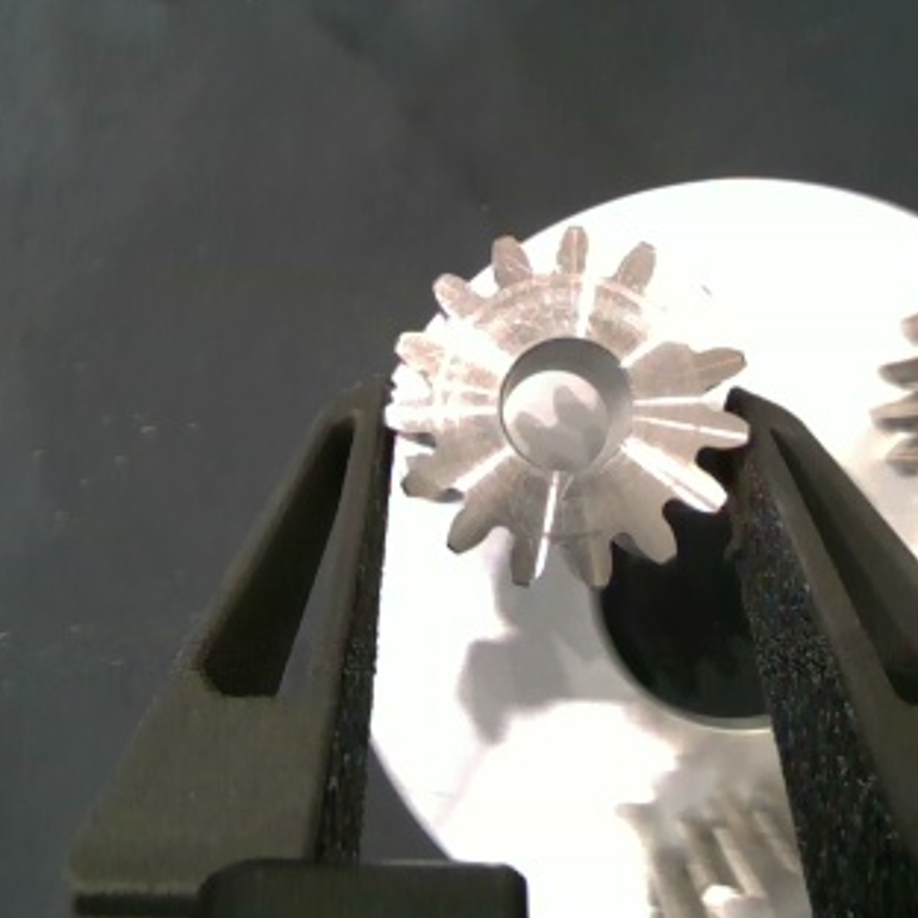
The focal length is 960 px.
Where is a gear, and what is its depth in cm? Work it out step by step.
Location: (566, 419)
Edges: (449, 277), (676, 548)
Span in the image = √((676 - 449)² + (548 - 277)²) = 354 px
True span ≈ 4.0 cm
Depth = focal length · true span / span in the image = 960 · 4.0 / 354 = 10.8 cm
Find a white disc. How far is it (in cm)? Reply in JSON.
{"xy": [525, 739], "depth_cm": 16.7}
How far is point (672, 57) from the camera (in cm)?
17.4
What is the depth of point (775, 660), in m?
0.102
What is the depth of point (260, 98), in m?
0.176
